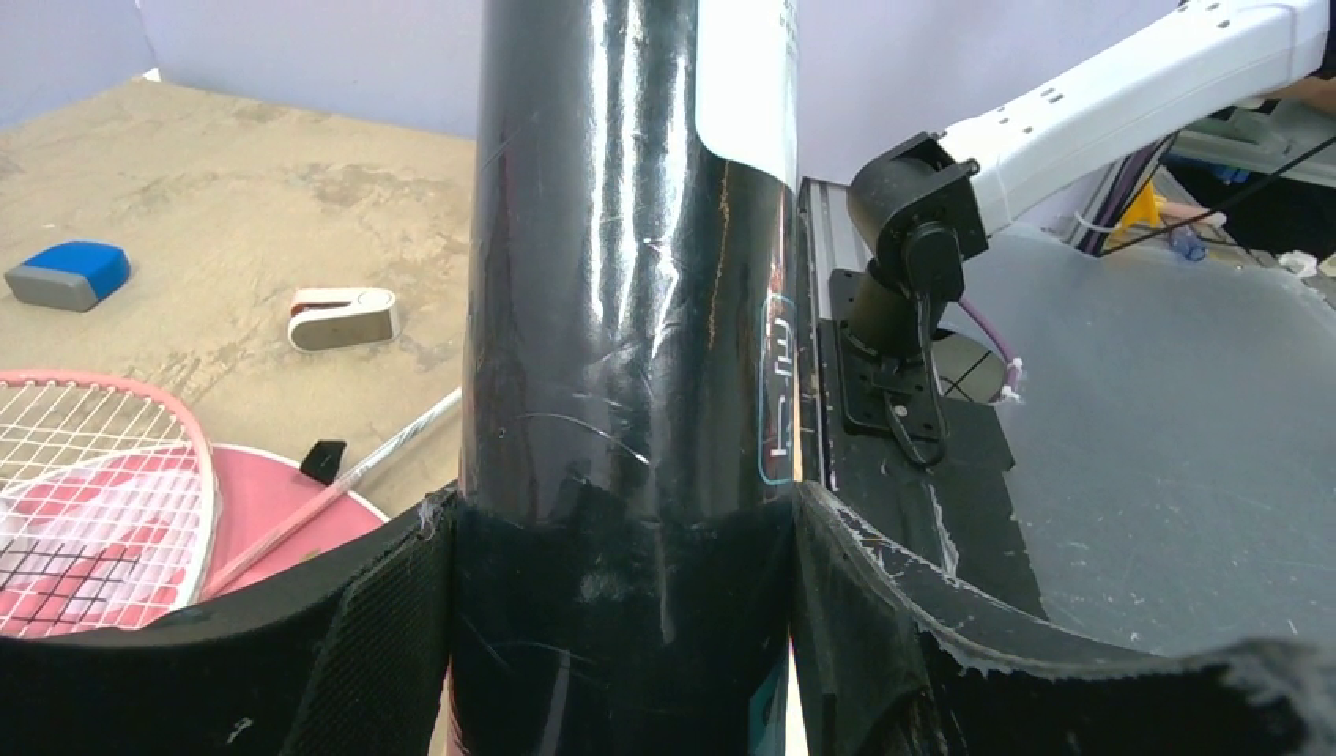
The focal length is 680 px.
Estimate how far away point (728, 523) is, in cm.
10.9
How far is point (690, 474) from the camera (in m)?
0.106
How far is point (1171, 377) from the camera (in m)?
0.547
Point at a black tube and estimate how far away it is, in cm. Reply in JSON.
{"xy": [624, 558], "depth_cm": 10.3}
